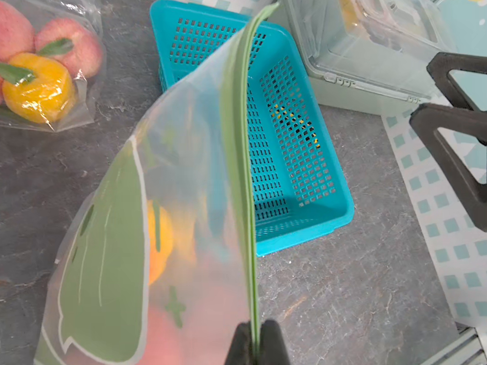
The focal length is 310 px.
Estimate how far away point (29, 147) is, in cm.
37.5
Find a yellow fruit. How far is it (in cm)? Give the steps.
Position in the image: (40, 99)
Endpoints: (31, 120), (48, 58)
Span in pixels = √((48 − 31)² + (120 − 58)²) = 64 px
Physical span ≈ 7.1 cm
Depth = focal length × physical span / span in pixels = 310 × 7.1 / 64 = 34.4 cm
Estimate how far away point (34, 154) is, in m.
0.38
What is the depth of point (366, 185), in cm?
69.2
